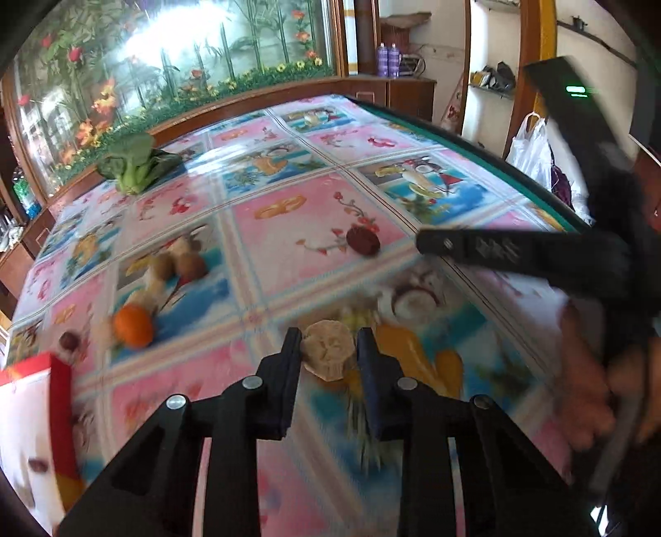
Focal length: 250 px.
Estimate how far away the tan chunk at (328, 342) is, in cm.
11.5
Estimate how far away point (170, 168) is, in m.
0.342
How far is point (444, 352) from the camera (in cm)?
13.2
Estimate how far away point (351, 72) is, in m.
1.172
